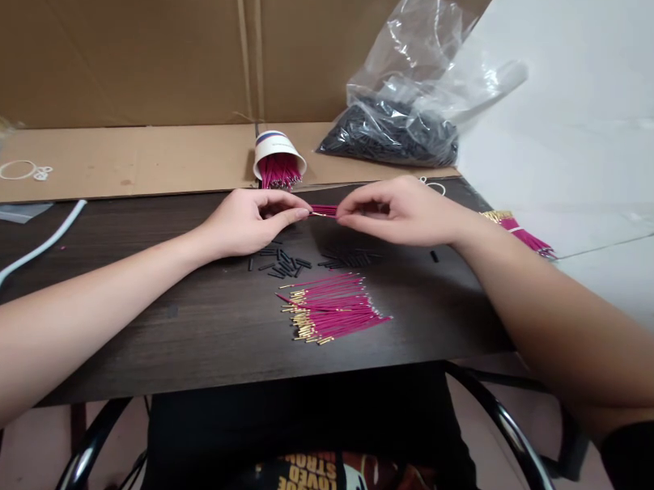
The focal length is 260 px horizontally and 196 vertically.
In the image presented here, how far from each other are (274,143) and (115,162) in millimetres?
247

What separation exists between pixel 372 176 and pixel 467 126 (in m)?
0.17

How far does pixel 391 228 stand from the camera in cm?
26.2

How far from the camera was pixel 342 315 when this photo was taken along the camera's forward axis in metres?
0.29

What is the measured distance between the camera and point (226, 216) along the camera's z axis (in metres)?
0.26

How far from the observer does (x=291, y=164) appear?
375 millimetres

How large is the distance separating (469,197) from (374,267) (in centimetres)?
26.4

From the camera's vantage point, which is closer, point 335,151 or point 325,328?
point 325,328

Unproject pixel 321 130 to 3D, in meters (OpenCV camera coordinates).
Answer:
(-0.011, -0.279, 0.464)

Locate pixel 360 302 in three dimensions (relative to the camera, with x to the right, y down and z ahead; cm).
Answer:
(3.6, 8.5, 30.4)

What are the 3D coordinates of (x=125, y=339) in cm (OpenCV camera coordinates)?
(-20.2, 12.5, 23.9)

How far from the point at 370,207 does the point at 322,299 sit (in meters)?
0.16

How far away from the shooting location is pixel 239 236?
256 mm

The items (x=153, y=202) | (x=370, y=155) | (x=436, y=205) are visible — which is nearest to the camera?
(x=436, y=205)

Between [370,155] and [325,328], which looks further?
[370,155]

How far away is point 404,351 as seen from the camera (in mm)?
288

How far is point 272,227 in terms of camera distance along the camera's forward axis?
0.918 ft

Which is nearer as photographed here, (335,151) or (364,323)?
(364,323)

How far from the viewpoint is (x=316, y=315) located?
0.28m

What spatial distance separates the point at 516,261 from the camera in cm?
25.9

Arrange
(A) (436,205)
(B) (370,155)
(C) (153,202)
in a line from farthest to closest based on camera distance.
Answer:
(B) (370,155) → (C) (153,202) → (A) (436,205)

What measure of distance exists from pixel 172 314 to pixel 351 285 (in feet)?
0.67

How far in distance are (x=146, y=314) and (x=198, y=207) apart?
19.0 centimetres
